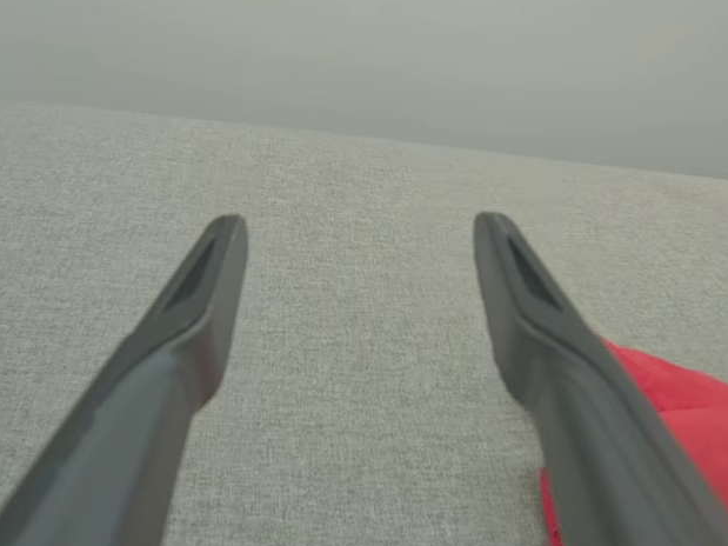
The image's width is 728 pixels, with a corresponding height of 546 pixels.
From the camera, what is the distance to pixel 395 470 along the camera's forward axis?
0.745ft

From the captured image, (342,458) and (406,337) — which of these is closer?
(342,458)

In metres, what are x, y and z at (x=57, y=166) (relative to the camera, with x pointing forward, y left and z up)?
(0.330, 0.185, 0.064)

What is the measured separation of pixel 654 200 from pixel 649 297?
0.492 ft

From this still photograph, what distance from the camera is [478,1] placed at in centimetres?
60.5

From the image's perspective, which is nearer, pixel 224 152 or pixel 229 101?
pixel 224 152

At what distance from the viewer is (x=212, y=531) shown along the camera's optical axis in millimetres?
198

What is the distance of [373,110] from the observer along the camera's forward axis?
2.246 feet

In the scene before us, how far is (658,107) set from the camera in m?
0.72

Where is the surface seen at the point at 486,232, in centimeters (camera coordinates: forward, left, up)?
(10.4, -2.2, 0.8)

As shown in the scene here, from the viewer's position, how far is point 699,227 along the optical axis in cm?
42.6

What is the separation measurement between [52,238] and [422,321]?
18.9cm

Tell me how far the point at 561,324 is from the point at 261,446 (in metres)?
0.16

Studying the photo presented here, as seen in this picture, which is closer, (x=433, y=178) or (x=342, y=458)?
(x=342, y=458)

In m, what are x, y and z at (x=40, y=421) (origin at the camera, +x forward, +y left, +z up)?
(0.211, 0.118, -0.054)

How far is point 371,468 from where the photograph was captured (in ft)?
0.74

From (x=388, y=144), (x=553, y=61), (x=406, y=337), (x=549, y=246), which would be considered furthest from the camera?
(x=553, y=61)

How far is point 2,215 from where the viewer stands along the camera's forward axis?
28.7cm

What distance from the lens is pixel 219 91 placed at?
0.65 metres

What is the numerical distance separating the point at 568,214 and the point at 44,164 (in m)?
0.34

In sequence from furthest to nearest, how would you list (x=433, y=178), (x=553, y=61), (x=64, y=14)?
(x=553, y=61), (x=64, y=14), (x=433, y=178)

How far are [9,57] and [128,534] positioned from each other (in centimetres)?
71.1
